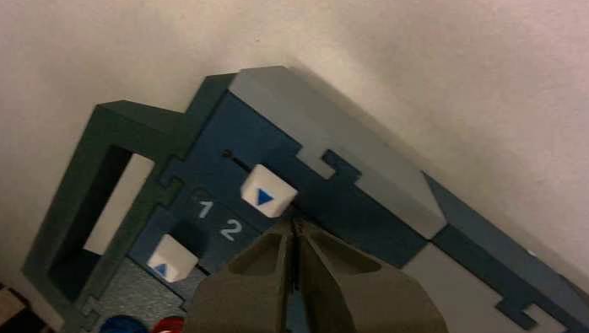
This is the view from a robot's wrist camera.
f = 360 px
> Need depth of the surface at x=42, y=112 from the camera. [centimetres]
26.1 centimetres
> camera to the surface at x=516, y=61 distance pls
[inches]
7.9 inches
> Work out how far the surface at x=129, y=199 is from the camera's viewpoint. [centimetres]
26.7 centimetres
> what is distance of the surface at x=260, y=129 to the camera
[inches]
5.6 inches
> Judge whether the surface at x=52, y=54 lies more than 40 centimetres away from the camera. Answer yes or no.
No
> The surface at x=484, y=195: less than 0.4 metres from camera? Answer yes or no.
Yes
